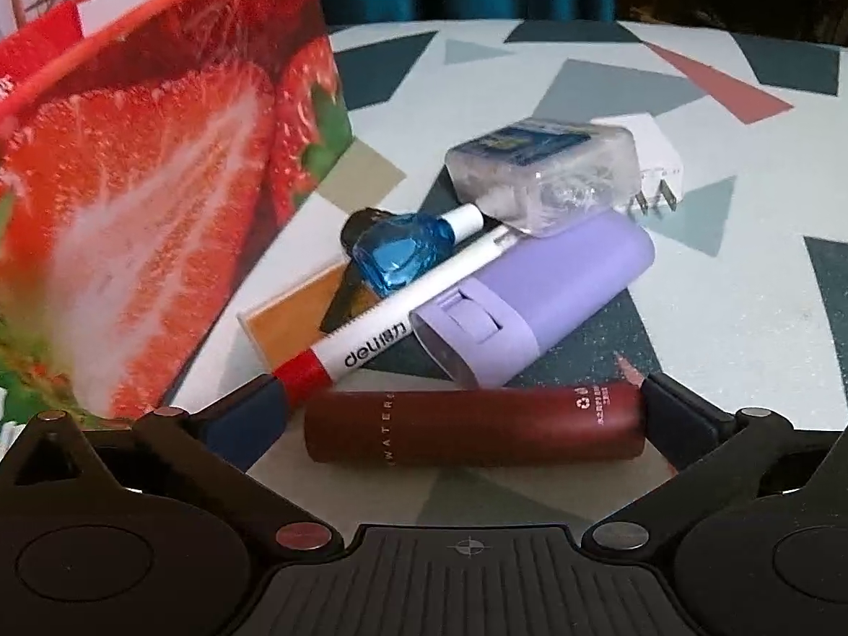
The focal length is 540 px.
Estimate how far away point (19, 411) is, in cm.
12.4
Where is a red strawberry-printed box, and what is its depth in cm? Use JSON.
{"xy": [128, 209], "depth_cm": 16.9}
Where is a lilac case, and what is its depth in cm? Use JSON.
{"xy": [540, 296], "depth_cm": 18.6}
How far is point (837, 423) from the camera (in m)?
0.151
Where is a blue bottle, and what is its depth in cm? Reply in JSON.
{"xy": [395, 253], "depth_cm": 21.7}
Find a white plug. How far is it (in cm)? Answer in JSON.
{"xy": [655, 166], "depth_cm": 23.5}
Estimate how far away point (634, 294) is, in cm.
21.0
